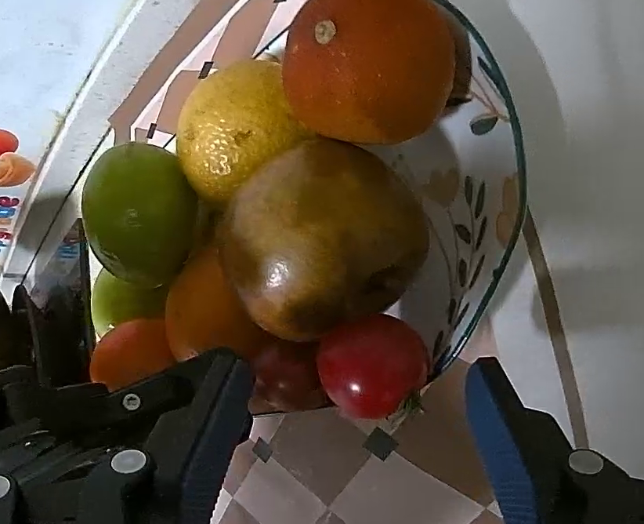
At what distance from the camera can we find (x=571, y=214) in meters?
0.140

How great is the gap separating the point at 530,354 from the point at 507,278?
0.027 m

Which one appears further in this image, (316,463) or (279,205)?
(316,463)

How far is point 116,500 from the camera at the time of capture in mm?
67

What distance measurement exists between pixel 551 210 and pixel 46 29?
0.377 metres

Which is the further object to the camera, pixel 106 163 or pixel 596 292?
pixel 106 163

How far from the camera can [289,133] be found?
164 mm

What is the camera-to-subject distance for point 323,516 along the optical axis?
0.702 feet

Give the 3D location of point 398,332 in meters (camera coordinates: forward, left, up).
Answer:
(0.135, -0.021, -0.020)

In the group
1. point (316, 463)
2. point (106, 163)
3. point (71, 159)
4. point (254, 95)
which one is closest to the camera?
point (254, 95)

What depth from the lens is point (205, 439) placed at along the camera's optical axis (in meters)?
0.088

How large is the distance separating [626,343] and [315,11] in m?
0.135

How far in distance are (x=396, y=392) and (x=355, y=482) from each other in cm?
9.4

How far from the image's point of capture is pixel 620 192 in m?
0.128

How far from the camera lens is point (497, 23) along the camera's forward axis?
0.157 metres

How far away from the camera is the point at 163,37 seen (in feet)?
1.124

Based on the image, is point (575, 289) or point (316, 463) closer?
point (575, 289)

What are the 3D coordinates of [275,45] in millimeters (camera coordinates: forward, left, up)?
(206, 22, 98)

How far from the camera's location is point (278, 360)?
0.167 meters

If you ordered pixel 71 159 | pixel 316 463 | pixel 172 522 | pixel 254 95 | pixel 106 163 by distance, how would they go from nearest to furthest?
pixel 172 522, pixel 254 95, pixel 106 163, pixel 316 463, pixel 71 159

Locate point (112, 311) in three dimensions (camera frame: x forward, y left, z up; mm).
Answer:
(261, 121, -29)

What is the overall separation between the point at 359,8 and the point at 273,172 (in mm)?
55

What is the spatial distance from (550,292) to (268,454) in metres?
0.171
